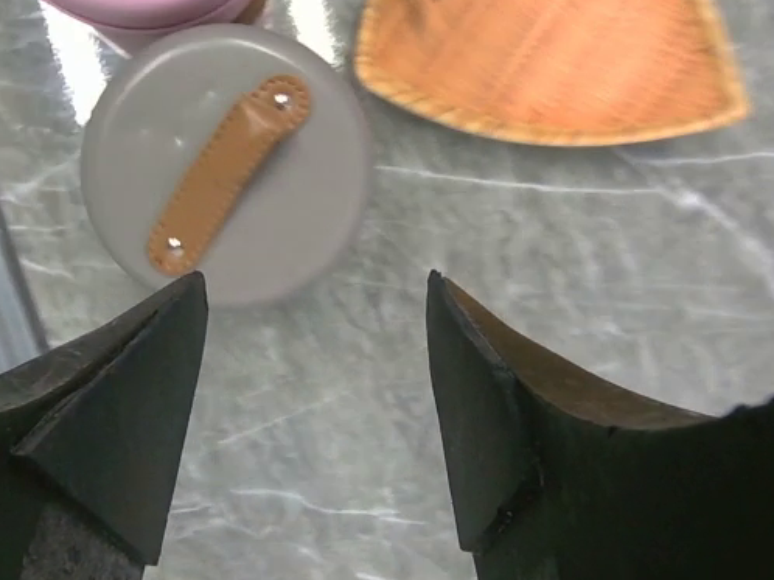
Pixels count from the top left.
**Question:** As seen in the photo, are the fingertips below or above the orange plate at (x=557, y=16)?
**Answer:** below

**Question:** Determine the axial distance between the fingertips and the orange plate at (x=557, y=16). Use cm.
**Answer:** 26.5 cm

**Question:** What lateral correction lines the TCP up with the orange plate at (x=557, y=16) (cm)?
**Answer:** 14.5 cm right

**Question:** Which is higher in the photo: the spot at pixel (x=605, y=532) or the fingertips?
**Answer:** the fingertips

